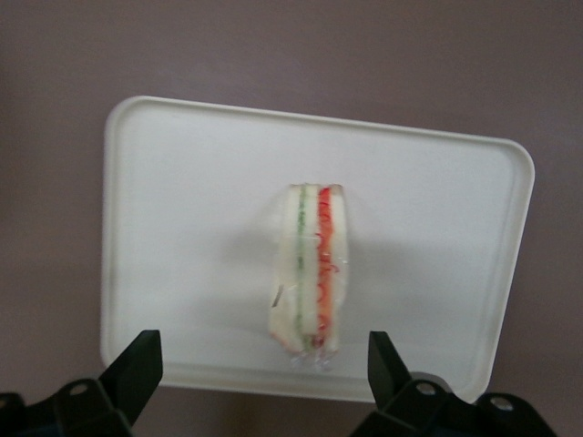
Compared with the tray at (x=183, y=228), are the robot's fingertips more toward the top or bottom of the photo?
The robot's fingertips are nearer the bottom of the photo than the tray at (x=183, y=228).
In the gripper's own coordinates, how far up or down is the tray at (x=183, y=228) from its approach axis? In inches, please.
It's 0.8 inches up.
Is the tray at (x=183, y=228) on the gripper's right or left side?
left
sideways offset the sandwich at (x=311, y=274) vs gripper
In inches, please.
About 1.0 inches to the right.
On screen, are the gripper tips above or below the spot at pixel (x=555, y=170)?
In the picture, the gripper tips are below the spot at pixel (x=555, y=170).
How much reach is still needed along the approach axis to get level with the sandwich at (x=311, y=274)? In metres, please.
Around 0.101 metres forward.
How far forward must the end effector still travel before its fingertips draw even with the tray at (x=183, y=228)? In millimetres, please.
Roughly 166 millimetres ahead of the tips.
